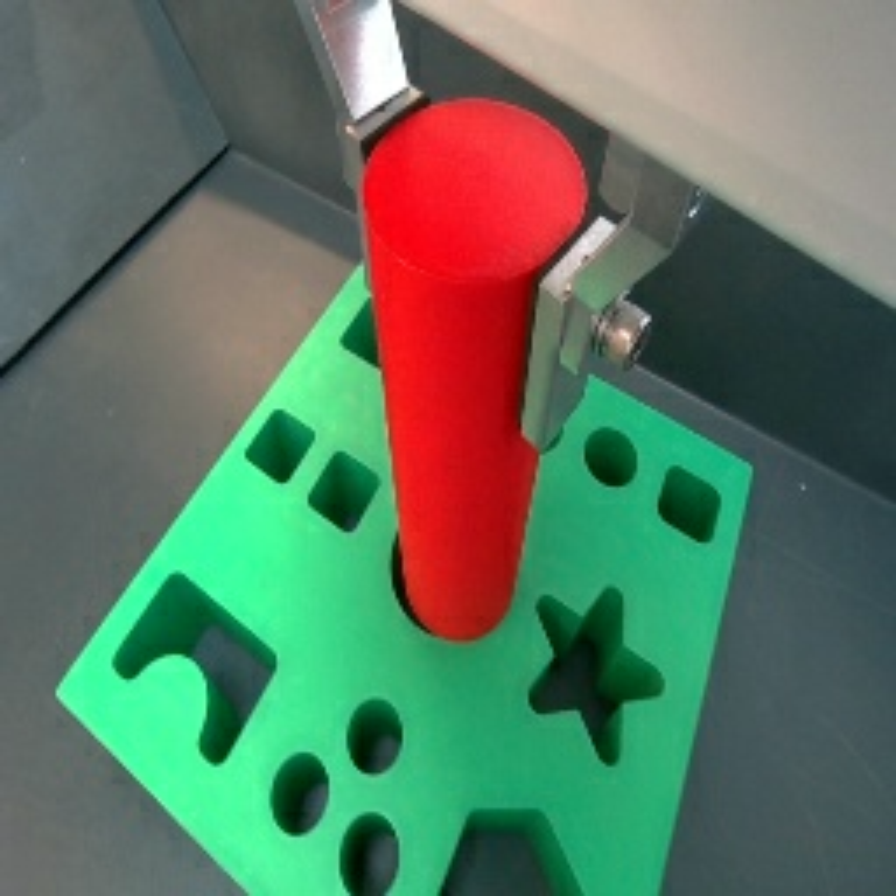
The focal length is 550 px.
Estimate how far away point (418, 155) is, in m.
0.126
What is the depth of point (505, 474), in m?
0.155
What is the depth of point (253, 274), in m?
0.389
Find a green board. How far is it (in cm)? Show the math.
Location: (309, 771)
Edge pixels: (176, 525), (687, 754)
Size in pixels = √((687 - 176)² + (754 - 525)²) = 560 px
Physical size ≈ 22.9 cm
Distance from the camera = focal length × physical size / size in pixels = 550 × 22.9 / 560 = 22.5 cm
